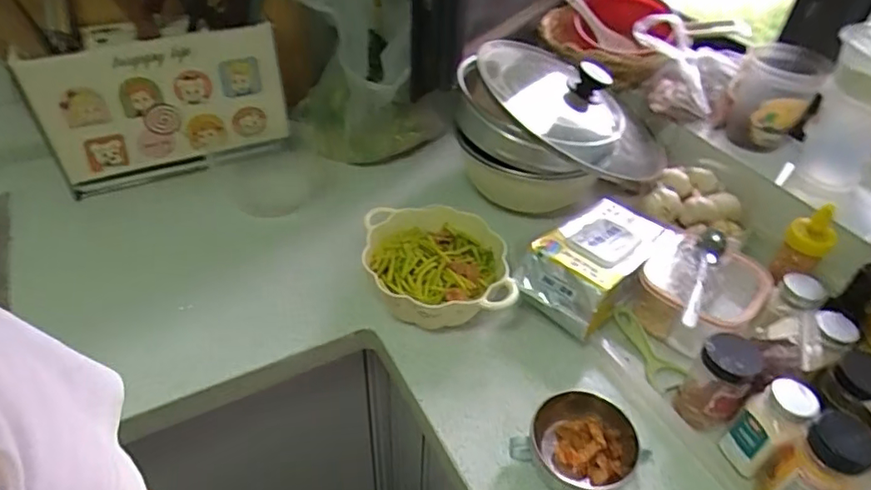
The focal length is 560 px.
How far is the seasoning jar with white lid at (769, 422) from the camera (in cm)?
58.7
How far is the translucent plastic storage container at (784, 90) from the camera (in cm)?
87.5
